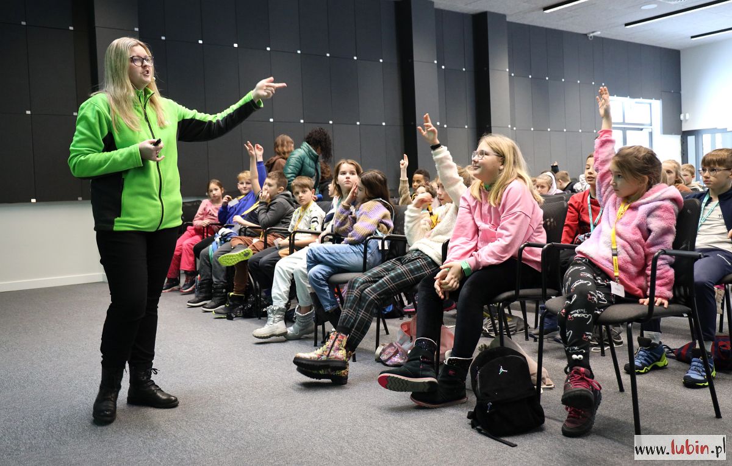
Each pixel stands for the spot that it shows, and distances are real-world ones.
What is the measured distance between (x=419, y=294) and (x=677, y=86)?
1237cm

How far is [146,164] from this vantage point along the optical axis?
233cm

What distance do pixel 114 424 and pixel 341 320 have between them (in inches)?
41.7

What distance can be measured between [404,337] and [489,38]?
731cm

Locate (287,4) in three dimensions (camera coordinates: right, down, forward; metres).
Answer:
(-1.01, -2.93, 7.77)

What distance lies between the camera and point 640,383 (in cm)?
266

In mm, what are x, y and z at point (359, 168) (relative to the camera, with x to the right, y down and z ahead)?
(-44, -445, 4168)

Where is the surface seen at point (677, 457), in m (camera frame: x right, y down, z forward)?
(0.97, 0.70, 1.89)

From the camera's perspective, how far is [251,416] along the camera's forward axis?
2.42 metres

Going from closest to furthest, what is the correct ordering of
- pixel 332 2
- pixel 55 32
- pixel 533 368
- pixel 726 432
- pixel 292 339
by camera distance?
pixel 726 432, pixel 533 368, pixel 292 339, pixel 55 32, pixel 332 2

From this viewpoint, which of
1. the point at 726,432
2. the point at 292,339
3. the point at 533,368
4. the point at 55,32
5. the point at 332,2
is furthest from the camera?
the point at 332,2

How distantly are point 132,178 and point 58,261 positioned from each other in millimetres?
5008

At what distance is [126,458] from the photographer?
2041 mm

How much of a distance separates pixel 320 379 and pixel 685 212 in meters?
1.71

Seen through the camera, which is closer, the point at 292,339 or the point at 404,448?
the point at 404,448

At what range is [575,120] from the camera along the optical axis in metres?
11.0

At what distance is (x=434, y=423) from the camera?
2291 millimetres

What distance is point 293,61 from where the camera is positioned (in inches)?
309

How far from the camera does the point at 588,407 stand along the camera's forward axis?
2078 mm

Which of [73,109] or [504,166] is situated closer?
[504,166]

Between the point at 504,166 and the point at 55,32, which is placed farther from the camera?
the point at 55,32

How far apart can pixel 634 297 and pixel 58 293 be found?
5.50m

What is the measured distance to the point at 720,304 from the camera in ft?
11.5
